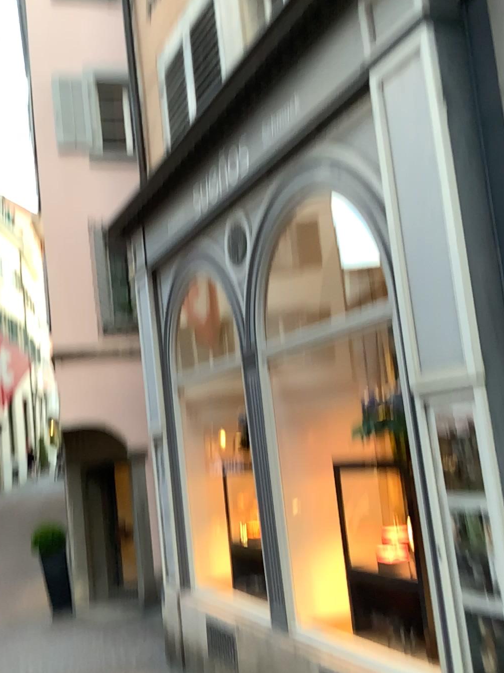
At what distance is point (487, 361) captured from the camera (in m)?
3.65

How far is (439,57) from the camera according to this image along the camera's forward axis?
383 centimetres

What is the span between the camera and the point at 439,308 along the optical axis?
386 centimetres

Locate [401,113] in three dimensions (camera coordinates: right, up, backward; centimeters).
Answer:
(75, 112, -404)

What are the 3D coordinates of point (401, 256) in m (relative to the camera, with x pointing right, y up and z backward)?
(0.77, 0.41, -4.13)

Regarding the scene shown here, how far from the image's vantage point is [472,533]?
3.78 metres

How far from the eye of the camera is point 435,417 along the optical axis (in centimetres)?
390

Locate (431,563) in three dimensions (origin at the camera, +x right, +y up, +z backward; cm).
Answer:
(88, -111, -393)

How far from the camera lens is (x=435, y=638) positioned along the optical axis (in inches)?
159

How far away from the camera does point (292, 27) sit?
4.66 metres

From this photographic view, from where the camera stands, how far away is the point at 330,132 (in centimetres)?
468

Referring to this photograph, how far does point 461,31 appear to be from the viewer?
3.86 meters
